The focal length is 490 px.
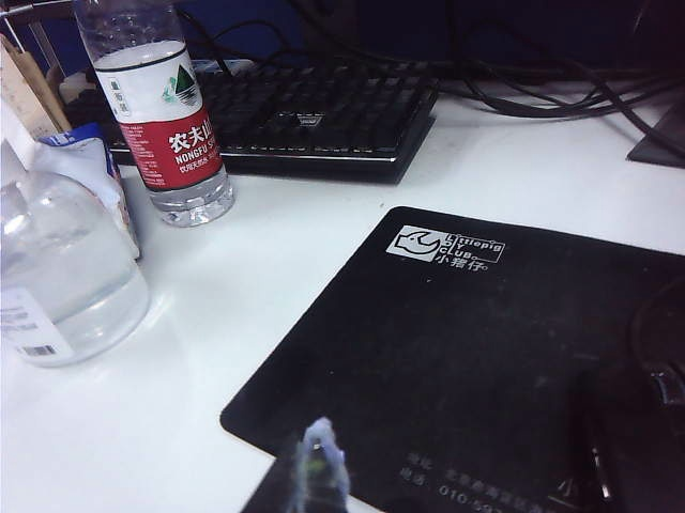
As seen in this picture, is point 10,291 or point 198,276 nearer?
point 10,291

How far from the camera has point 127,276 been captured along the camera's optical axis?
31.0cm

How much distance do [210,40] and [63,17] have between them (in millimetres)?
170

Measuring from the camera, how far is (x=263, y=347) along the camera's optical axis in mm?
282

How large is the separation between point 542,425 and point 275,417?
125mm

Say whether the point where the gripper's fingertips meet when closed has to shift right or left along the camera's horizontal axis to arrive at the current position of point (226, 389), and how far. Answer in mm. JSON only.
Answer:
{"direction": "left", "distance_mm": 57}

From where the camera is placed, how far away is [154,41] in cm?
31.7

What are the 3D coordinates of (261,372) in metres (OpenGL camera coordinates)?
(-0.048, -0.065, -0.267)

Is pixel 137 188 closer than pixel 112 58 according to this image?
No

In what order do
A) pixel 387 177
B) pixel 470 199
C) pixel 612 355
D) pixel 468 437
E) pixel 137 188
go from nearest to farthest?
pixel 468 437 < pixel 612 355 < pixel 470 199 < pixel 387 177 < pixel 137 188

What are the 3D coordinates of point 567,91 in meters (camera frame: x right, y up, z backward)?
(0.224, 0.168, -0.501)

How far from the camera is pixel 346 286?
0.312 m

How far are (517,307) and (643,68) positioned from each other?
364mm

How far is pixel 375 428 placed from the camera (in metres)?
0.230

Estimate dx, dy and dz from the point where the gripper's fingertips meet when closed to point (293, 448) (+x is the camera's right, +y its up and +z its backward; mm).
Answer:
(-17, -53, -133)

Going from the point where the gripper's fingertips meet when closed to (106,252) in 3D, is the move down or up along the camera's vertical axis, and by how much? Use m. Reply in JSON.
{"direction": "up", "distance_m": 0.038}

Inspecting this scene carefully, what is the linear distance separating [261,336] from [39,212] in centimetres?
13.8

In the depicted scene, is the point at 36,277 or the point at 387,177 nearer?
the point at 36,277

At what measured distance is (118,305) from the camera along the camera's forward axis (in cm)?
30.1

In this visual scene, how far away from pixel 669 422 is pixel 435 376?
0.100 m

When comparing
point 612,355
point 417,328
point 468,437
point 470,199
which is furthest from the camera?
point 470,199

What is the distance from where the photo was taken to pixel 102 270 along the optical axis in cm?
28.8

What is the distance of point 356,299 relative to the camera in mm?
301

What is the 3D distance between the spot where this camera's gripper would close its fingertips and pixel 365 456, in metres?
0.136

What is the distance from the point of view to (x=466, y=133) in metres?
0.463

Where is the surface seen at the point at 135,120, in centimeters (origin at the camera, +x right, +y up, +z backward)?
(-14.7, 9.3, -33.8)

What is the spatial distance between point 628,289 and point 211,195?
0.977 ft
